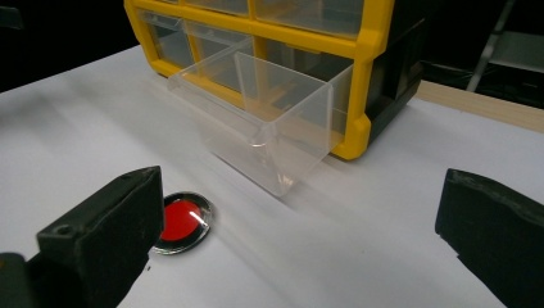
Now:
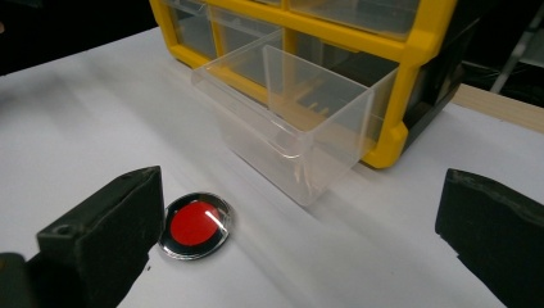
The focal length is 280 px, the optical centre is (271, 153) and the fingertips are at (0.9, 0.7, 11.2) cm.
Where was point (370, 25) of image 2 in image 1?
[328, 28]
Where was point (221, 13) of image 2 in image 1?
[196, 26]
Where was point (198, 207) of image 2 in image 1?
[181, 205]
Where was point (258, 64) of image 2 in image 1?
[233, 72]
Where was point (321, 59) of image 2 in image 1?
[293, 65]
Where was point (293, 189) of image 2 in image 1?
[266, 181]
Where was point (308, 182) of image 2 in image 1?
[278, 172]
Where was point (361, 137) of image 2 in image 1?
[327, 131]
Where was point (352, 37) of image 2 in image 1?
[313, 40]
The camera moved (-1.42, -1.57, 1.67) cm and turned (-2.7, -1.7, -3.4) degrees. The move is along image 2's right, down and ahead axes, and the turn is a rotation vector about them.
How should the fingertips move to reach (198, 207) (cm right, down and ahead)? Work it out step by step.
Match in image 1: (181, 205)
Lens distortion: small
Corrected for the turn = (181, 205) rotated by (2.7, 1.7, 3.4) degrees = (188, 186)
Shift in y = 186 - 207 = -21 px
Pixels from centre = 186 - 153 = 33 px
Depth = (focal length * move down - pixels from centre * move ahead) / shift = (280 * (-1.57) - 33 * 1.67) / (-21) = (-439.6 - 55.11) / (-21) = -494.71 / (-21) = 23.6 cm
Right of the camera = (x - centre x) * depth / focal length = (198 - 271) * 23.6 / 280 = -6.2 cm
Down from the camera = (y - centre y) * depth / focal length = (207 - 153) * 23.6 / 280 = 4.6 cm
From the fingertips = (right, down, depth) - fingertips = (-6.2, 4.6, 23.6) - (0.9, 0.7, 11.2) = (-7.1, 3.9, 12.4) cm
Would closing now pinch that exact spot? no
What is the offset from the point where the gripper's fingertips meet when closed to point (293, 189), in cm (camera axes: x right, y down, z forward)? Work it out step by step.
Match in image 1: (266, 181)
Lens distortion: small
Corrected for the turn = (266, 181) rotated by (2.7, 1.7, 3.4) degrees = (273, 168)
Shift in y = 168 - 189 = -21 px
Pixels from centre = 168 - 153 = 15 px
Depth = (focal length * move down - pixels from centre * move ahead) / shift = (280 * (-1.57) - 15 * 1.67) / (-21) = (-439.6 - 25.05) / (-21) = -464.65 / (-21) = 22.1 cm
Right of the camera = (x - centre x) * depth / focal length = (293 - 271) * 22.1 / 280 = 1.7 cm
Down from the camera = (y - centre y) * depth / focal length = (189 - 153) * 22.1 / 280 = 2.8 cm
From the fingertips = (right, down, depth) - fingertips = (1.7, 2.8, 22.1) - (0.9, 0.7, 11.2) = (0.8, 2.1, 10.9) cm
Would closing now pinch that exact spot? no
